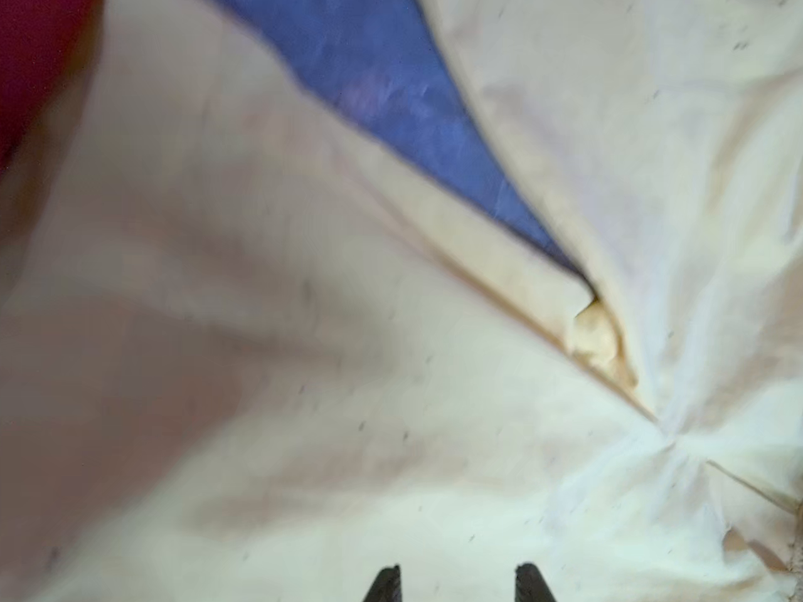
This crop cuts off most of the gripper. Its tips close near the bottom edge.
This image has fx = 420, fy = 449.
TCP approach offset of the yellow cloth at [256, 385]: 0.05 meters.
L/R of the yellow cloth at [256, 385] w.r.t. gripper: Left.
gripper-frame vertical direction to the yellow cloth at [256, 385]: Up.
